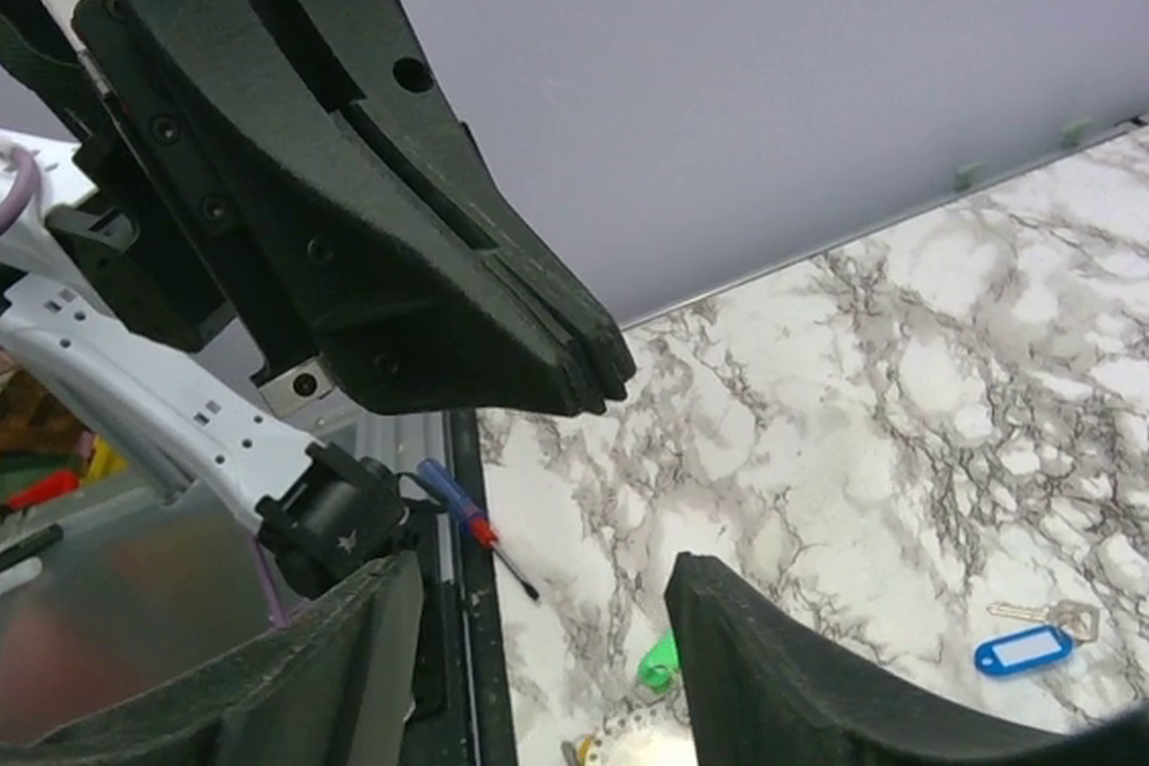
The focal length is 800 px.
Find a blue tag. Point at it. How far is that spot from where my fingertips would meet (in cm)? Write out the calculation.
Where the fingertips would meet: pixel (543, 575), depth ≈ 14.9 cm
Blue tag: pixel (1027, 648), depth ≈ 42.2 cm
Ahead = object depth - fingertip depth = 42.2 - 14.9 = 27.3 cm
Right of the fingertips ≈ 24.8 cm
Down from the fingertips ≈ 7.6 cm
Total distance = √(ahead² + right² + down²) = √(27.3² + 24.8² + 7.6²) = 37.7 cm
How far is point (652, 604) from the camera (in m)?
0.530
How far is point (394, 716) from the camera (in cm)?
13.2
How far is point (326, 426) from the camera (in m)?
0.808
